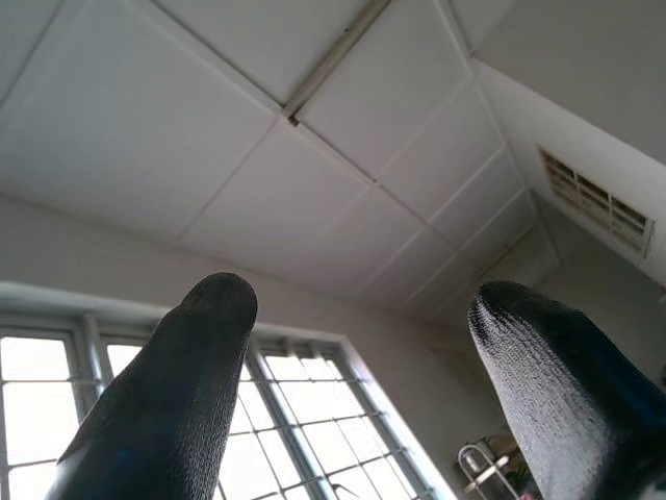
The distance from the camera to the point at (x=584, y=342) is 6.7 cm.
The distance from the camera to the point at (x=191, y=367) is 6.8 cm.
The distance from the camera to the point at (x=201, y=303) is 8.2 cm.
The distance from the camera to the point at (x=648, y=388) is 5.9 cm.
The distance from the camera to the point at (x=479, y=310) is 9.4 cm.
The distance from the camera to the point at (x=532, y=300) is 8.0 cm.
